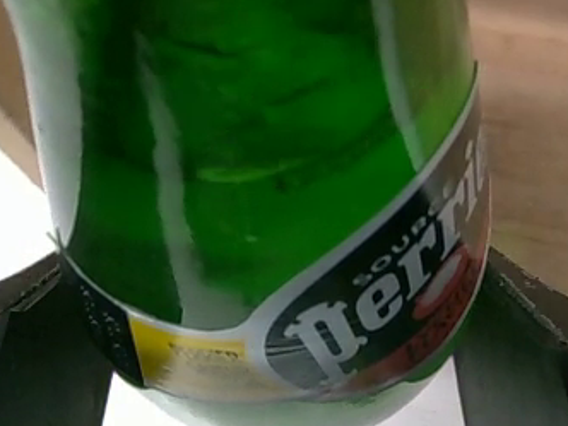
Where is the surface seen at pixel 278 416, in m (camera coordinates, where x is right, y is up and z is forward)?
(-0.001, -0.031, 0.105)

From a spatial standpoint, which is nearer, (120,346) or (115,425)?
(120,346)

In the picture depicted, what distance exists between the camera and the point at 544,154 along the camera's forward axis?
230 mm

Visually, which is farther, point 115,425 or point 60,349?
point 115,425

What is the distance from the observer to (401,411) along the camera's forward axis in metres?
0.406

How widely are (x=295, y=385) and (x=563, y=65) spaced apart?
193mm

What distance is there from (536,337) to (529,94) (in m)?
0.170

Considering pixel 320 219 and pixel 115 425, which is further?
pixel 115 425

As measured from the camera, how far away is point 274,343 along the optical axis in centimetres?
9.3

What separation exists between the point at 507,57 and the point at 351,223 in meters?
0.183

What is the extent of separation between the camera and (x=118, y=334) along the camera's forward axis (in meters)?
0.101

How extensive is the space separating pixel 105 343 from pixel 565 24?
21.7 centimetres

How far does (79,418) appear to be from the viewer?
0.390 ft

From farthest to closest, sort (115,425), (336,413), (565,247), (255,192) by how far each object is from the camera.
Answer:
(115,425), (565,247), (336,413), (255,192)

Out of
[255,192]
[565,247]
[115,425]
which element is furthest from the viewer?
[115,425]

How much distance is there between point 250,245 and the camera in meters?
0.086

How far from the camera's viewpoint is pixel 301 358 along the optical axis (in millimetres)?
96

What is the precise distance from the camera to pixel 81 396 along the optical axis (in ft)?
0.391

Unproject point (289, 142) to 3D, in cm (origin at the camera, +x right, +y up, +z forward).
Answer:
(0.1, 0.9, 8.1)

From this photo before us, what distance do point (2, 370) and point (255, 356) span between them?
33mm

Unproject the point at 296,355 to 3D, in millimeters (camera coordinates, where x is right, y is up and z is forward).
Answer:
(2, -20, 95)

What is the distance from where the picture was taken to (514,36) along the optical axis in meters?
0.246

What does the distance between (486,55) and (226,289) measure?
0.618ft
